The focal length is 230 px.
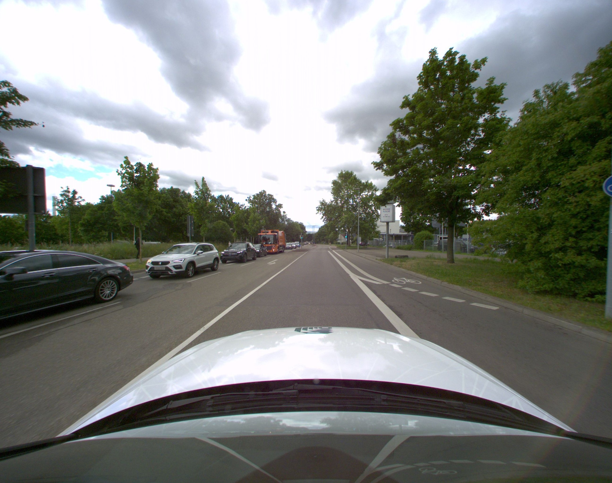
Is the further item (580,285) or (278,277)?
(278,277)

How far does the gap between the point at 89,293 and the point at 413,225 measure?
40089mm

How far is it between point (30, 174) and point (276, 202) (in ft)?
203

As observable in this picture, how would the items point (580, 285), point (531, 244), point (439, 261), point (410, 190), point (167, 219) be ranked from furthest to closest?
point (167, 219) → point (439, 261) → point (410, 190) → point (531, 244) → point (580, 285)

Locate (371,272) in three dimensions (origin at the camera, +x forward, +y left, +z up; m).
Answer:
(11.01, -2.96, -1.53)

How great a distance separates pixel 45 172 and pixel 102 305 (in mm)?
7379

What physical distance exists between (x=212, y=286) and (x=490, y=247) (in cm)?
879

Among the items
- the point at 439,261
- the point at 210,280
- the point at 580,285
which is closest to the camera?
the point at 580,285

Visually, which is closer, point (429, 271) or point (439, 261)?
point (429, 271)

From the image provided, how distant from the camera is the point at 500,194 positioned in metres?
7.41

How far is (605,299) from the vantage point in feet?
16.1

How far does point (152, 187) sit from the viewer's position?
582 inches

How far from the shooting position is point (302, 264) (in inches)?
589

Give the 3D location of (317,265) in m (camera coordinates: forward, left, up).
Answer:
(14.36, -0.45, -1.59)

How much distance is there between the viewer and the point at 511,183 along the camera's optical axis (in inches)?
254

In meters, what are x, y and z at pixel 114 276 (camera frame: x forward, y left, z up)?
(6.45, 5.51, -1.02)

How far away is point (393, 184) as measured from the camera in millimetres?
11134

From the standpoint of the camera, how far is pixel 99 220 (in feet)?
79.8

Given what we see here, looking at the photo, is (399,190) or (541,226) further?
(399,190)

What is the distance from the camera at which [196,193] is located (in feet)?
74.8

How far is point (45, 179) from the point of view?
8.83 m

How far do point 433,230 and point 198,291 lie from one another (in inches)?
1564

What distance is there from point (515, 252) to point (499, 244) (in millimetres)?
624
